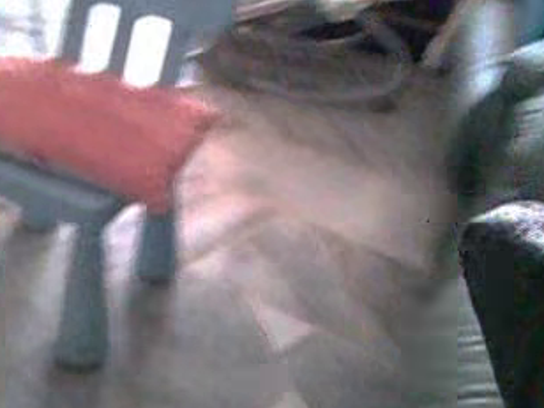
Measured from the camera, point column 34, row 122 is 94 cm away.
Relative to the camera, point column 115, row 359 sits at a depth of 106 cm.
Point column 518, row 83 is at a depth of 104 cm.
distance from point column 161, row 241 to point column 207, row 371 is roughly 25 cm
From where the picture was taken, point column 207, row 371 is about 108 cm away.
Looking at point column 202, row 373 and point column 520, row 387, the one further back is point column 202, row 373.
